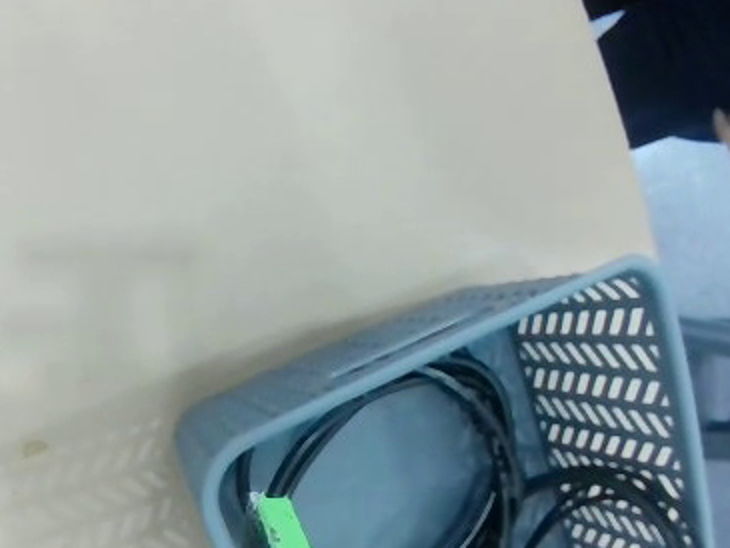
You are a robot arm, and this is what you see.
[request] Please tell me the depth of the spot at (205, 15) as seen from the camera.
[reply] about 35.0 centimetres
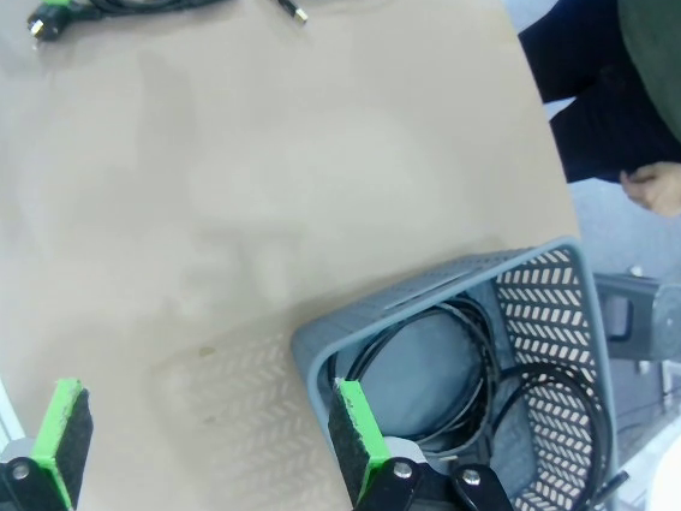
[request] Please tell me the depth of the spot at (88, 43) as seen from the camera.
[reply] about 31.6 centimetres
